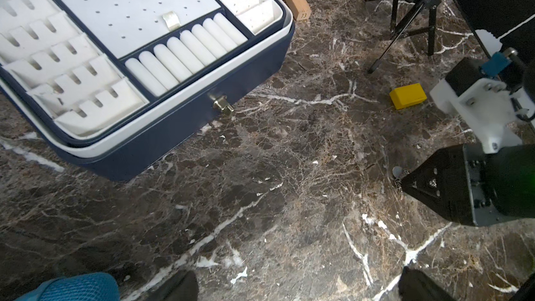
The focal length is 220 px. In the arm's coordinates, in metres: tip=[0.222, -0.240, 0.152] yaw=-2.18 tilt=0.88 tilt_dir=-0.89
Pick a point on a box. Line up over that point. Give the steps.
Box: at (194, 116)
Going straight down, the gripper lands at: (254, 261)
Error right in the image ~ -0.072 m
Error up in the image ~ 0.124 m
Image right, in the arm's axes = (cos(yaw), sin(yaw)) = (cos(-2.18), sin(-2.18)) = (-0.572, -0.820)
Image up, in the arm's axes = (-sin(yaw), cos(yaw)) = (0.820, -0.572)
Move = error right * image right + error up * image up = -0.072 * (-0.572, -0.820) + 0.124 * (0.820, -0.572) = (0.143, -0.012) m
New position = tip + move = (0.222, -0.240) + (0.143, -0.012) = (0.365, -0.252) m
Length of the move = sqrt(0.143**2 + (-0.012)**2) = 0.144 m
Lined up before the move (within 0.02 m)? 0.144 >= 0.02, so no
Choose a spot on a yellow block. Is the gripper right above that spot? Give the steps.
Yellow block: at (408, 94)
Going straight down, the gripper lands at: (254, 261)
Error right in the image ~ 0.226 m
Error up in the image ~ 0.223 m
Image right, in the arm's axes = (cos(yaw), sin(yaw)) = (cos(-2.18), sin(-2.18)) = (-0.572, -0.820)
Image up, in the arm's axes = (-sin(yaw), cos(yaw)) = (0.820, -0.572)
Move = error right * image right + error up * image up = 0.226 * (-0.572, -0.820) + 0.223 * (0.820, -0.572) = (0.054, -0.313) m
New position = tip + move = (0.222, -0.240) + (0.054, -0.313) = (0.276, -0.553) m
Length of the move = sqrt(0.054**2 + (-0.313)**2) = 0.318 m
Lined up (within 0.02 m)? 0.318 >= 0.02, so no
